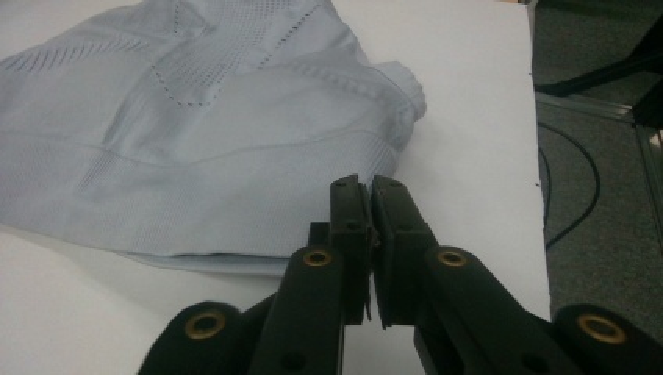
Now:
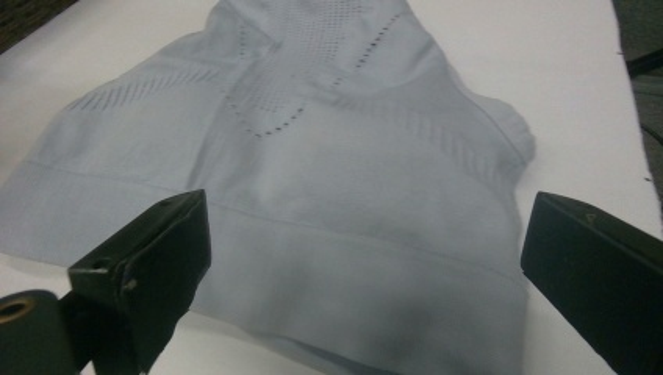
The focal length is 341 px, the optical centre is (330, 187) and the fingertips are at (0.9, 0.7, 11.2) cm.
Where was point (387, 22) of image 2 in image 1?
[309, 10]
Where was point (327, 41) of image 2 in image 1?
[257, 27]
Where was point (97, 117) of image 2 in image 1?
[22, 78]
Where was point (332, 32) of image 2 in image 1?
[262, 20]
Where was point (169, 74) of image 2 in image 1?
[99, 42]
